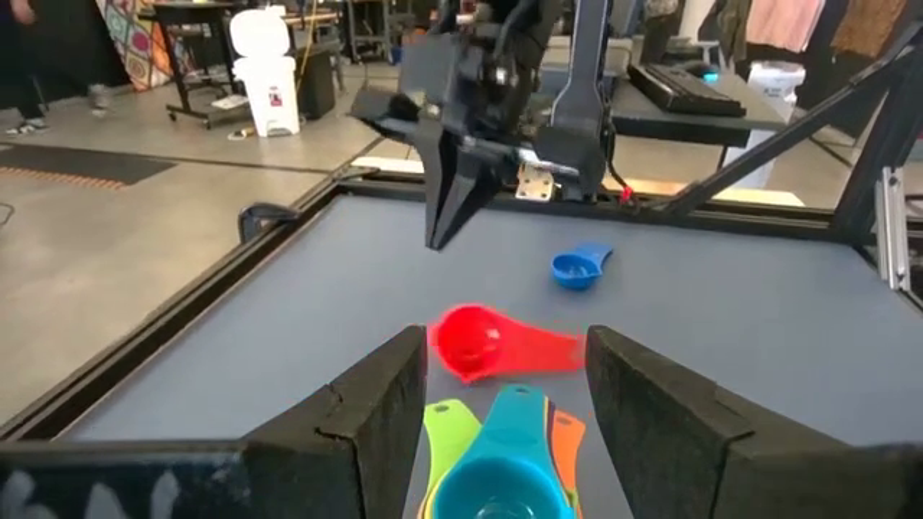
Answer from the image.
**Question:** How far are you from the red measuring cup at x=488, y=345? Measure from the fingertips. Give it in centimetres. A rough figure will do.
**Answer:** 28cm

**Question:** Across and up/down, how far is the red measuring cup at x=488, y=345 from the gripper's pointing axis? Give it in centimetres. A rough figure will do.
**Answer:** right 1cm / down 14cm

